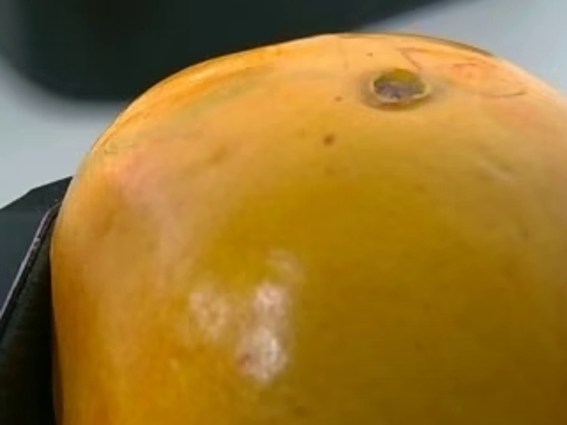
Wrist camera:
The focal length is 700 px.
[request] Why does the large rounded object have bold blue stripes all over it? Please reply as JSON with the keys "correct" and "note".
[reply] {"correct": false, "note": "It has no blue stripes; its surface is mostly plain yellow-orange with a few small marks."}
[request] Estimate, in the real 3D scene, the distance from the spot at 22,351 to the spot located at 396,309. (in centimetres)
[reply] I get 3.4 centimeters.
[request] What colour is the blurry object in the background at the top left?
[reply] Black or very dark
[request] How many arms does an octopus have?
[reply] An octopus has eight arms.
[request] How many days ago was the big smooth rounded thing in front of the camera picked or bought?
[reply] The photo can't show when it was picked or bought, so I can't tell.
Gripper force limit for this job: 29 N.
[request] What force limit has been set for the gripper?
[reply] 29 N
